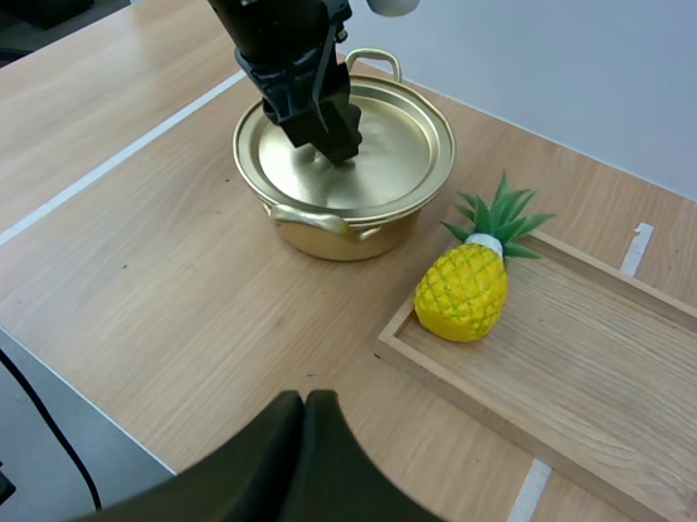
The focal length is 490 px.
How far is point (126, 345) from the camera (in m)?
0.352
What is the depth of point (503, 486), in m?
0.305
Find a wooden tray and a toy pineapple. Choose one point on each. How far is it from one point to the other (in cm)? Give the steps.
Wooden tray: at (614, 381), depth ≈ 34.0 cm
Toy pineapple: at (461, 296), depth ≈ 31.0 cm
Offset across the image ≈ 13.0 cm
Depth offset = 34.0 - 31.0 = 3.0 cm
Distance = sqrt(offset across the image^2 + depth offset^2) = sqrt(13.0^2 + 3.0^2) = 13.3 cm
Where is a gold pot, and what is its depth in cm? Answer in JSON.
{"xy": [349, 211], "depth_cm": 33.5}
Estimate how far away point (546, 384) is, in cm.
33.7
